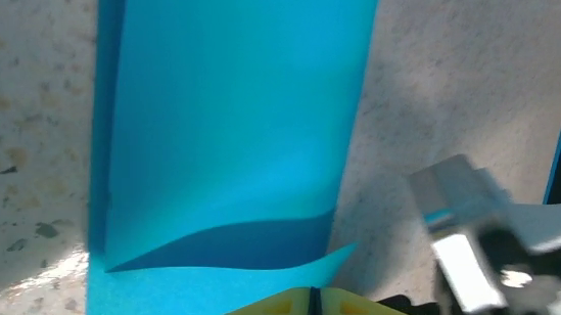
Prompt: The blue sheet near (235,20): left or right of the hand? Answer in a sentence.
Response: To line up with the blue sheet near (235,20), the gripper must shift left.

Prompt: How far in front of the tool tip does the blue sheet near (235,20) sit along the gripper's pointing direction, ignoring sideways offset? Answer in a sentence.
Response: To be level with the blue sheet near (235,20), the gripper must still advance 5.1 cm.

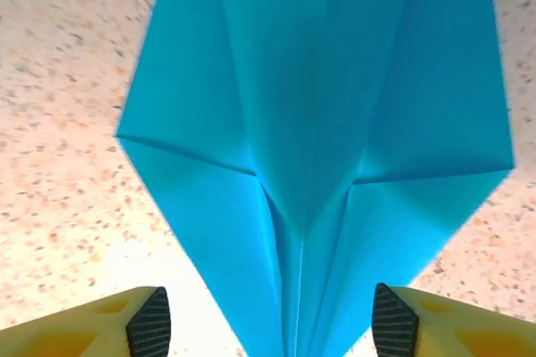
Prompt: The paper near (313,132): left or right of the hand? Answer in a sentence.
Response: To line up with the paper, the gripper must shift right.

Prompt: How far in front of the tool tip does the paper sit along the gripper's pointing direction, ignoring sideways offset? Answer in a sentence.
Response: To be level with the paper, the gripper must still advance 4.6 cm.

